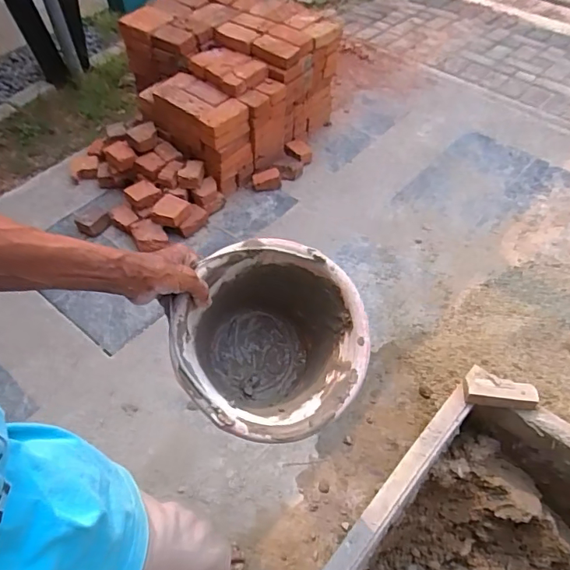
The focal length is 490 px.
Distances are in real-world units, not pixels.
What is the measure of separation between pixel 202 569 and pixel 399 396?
844 mm

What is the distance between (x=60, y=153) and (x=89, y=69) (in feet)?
1.591

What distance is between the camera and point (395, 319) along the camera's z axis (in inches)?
57.83

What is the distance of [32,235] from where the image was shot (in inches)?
17.67

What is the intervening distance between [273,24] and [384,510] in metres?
1.575

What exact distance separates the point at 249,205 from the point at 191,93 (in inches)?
15.85

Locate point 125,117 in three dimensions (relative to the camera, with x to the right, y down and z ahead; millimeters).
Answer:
(-685, -700, 2117)

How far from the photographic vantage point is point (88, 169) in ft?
5.921

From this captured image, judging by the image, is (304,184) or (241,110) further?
(304,184)

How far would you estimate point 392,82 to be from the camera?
2181 mm

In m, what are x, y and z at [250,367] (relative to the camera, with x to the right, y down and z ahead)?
(-0.056, 0.131, 0.739)

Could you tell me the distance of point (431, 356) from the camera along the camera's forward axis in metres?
1.366

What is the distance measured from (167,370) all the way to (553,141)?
1661 millimetres

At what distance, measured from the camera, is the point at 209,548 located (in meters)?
0.576

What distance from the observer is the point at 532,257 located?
1.598 m

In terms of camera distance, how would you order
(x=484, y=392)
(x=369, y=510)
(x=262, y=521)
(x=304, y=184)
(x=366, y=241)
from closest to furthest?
(x=369, y=510)
(x=484, y=392)
(x=262, y=521)
(x=366, y=241)
(x=304, y=184)

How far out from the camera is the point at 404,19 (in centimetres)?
255.5

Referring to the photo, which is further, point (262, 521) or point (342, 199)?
point (342, 199)

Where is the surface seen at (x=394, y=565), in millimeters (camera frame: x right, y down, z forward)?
(236, 614, 1013)

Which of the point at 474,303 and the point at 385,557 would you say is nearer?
the point at 385,557

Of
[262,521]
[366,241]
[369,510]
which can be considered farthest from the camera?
[366,241]

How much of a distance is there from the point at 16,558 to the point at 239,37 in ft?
5.685

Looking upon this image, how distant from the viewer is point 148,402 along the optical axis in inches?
50.42
